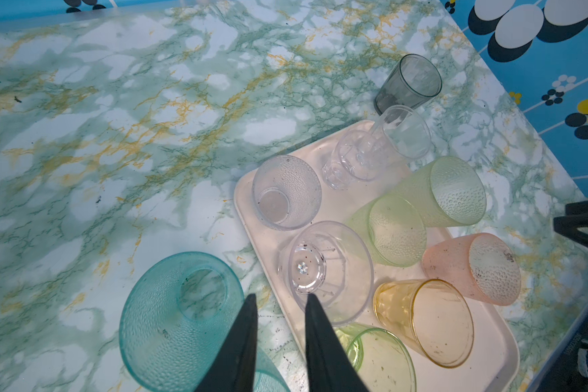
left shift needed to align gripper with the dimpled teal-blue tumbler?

Yep

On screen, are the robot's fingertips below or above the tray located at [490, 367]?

The robot's fingertips appear above the tray located at [490, 367] in the image.

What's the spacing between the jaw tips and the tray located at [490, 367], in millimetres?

399 mm from the fingertips.

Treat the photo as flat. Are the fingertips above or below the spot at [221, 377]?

The fingertips appear above the spot at [221, 377] in the photo.

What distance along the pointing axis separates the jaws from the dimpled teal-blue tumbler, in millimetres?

It's 105 mm.

